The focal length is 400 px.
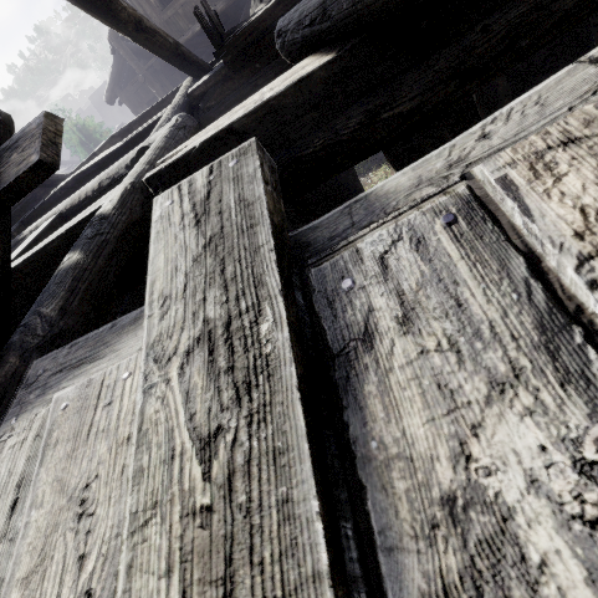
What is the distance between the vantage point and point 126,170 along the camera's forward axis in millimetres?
5225

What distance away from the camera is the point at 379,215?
46.0 inches

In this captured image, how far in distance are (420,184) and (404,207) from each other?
18cm

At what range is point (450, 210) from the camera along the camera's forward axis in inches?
37.0

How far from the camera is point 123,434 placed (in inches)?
43.5

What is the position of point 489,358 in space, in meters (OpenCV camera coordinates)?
(0.35, 0.11, 0.73)

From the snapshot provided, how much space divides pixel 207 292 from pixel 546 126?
101cm

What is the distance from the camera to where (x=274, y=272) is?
102cm

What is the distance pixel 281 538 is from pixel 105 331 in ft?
4.09

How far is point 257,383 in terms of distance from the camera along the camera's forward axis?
871 millimetres

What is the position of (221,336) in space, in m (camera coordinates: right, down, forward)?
(-0.19, 0.09, 1.00)

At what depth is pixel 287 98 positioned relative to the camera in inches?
119

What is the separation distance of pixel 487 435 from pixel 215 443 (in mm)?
525

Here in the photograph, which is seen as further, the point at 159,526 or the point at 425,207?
the point at 425,207

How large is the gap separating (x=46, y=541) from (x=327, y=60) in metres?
3.10

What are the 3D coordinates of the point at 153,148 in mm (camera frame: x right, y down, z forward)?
(-1589, -1652, 4263)

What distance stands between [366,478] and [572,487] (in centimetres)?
32

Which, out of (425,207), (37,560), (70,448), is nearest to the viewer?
(425,207)

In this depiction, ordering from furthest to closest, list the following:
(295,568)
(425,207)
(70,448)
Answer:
(70,448) > (425,207) > (295,568)

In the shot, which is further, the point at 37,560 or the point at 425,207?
the point at 37,560

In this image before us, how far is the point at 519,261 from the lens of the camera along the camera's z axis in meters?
0.79

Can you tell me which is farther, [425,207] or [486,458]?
[425,207]

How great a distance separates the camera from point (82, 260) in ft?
8.69
